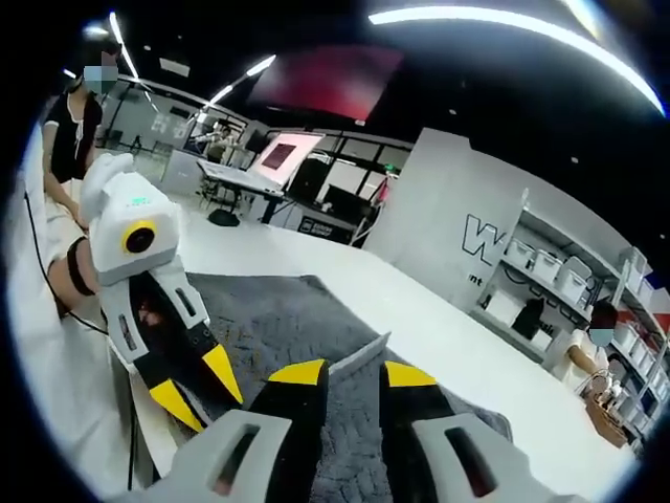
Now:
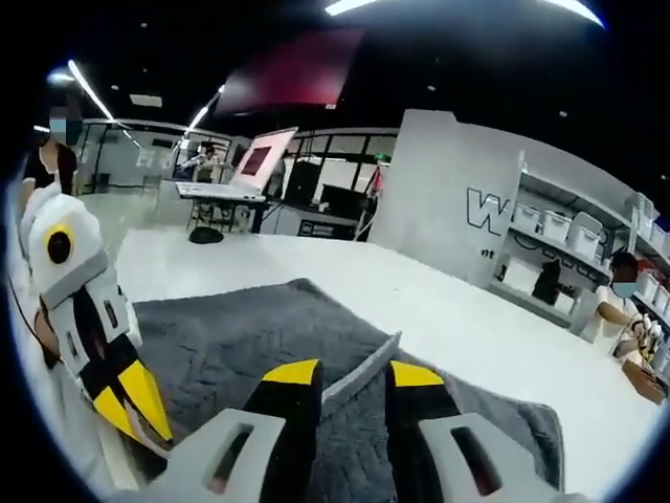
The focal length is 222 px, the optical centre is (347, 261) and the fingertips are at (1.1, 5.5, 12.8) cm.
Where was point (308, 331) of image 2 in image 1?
[317, 320]
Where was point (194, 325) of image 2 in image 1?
[225, 299]
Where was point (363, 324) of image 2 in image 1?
[360, 322]
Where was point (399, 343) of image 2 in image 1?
[387, 341]
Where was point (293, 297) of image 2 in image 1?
[304, 289]
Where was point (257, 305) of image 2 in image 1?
[275, 291]
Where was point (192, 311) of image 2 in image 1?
[221, 287]
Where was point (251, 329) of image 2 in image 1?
[272, 311]
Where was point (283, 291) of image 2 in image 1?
[295, 283]
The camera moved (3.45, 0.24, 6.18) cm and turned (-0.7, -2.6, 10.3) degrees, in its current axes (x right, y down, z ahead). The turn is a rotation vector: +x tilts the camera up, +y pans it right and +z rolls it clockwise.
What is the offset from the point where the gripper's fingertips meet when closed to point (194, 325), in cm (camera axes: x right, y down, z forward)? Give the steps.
Same point in image 1: (225, 299)
Lens distortion: too large to triangulate
Depth by eye ≈ 19.0 cm
Right of the camera ≈ -16.6 cm
Down from the camera ≈ 6.9 cm
From the fingertips = (right, down, depth) - fingertips = (-16.6, 6.9, 19.0) - (1.1, 5.5, 12.8) = (-17.7, 1.4, 6.2) cm
If I closed now, would that point be between the fingertips? no
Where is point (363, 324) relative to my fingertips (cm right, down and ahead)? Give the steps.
Same point in image 1: (360, 322)
Lens distortion: small
Without the rotation = (360, 322) rotated by (0.7, 2.6, -10.3) degrees = (381, 315)
Parallax in x = 381 - 363 = 18 px
Pixels from centre = 381 - 347 = 34 px
Depth = (focal length · move right - pixels from centre · move ahead) / parallax = (222 · 3.45 - 34 · 6.18) / 18 = (765.9 - 210.12) / 18 = 555.78 / 18 = 30.9 cm
Right of the camera ≈ 2.4 cm
Down from the camera ≈ 9.0 cm
From the fingertips = (right, down, depth) - fingertips = (2.4, 9.0, 30.9) - (1.1, 5.5, 12.8) = (1.3, 3.5, 18.1) cm
If I closed now, would that point be between the fingertips? no
